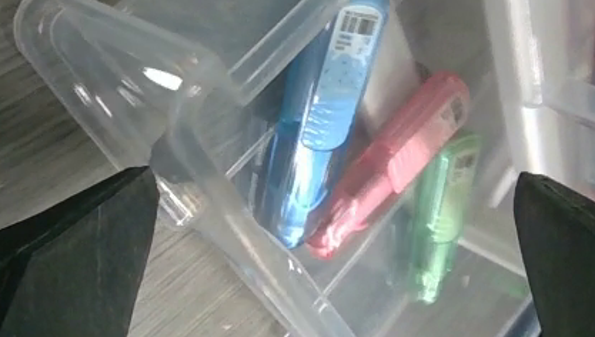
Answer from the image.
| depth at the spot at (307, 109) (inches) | 7 |
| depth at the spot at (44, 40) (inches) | 5 |
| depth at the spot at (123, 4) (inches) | 6 |
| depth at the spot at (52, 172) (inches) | 6 |
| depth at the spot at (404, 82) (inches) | 9 |
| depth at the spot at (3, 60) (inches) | 5 |
